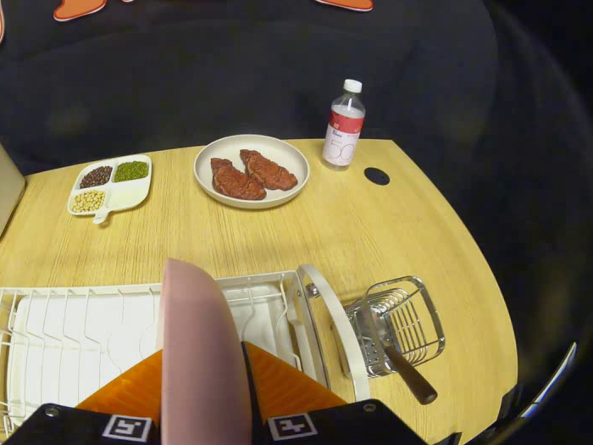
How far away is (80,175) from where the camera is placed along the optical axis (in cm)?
38.6

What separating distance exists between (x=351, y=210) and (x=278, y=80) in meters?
0.333

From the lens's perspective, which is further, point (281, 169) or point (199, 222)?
point (281, 169)

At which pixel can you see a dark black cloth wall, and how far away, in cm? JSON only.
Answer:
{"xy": [200, 80], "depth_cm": 45.6}

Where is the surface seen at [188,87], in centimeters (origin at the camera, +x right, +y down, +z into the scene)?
(-19.0, -31.2, 46.1)

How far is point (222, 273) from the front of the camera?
32.2 cm

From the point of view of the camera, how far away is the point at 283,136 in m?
0.617

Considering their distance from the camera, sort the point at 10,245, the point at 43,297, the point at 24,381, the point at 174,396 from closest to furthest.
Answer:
1. the point at 174,396
2. the point at 24,381
3. the point at 43,297
4. the point at 10,245

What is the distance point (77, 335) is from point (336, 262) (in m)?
0.340

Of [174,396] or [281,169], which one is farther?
[281,169]

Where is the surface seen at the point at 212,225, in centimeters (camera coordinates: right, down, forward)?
(-11.6, 0.4, 37.3)

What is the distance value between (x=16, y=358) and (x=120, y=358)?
0.153m

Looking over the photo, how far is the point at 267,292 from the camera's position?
0.309 metres

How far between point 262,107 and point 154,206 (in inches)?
13.30

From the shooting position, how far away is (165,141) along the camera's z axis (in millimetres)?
543

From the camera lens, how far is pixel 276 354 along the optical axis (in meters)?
0.261

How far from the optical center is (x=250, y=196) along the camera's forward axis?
0.403 metres

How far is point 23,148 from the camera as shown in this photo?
1.333 ft
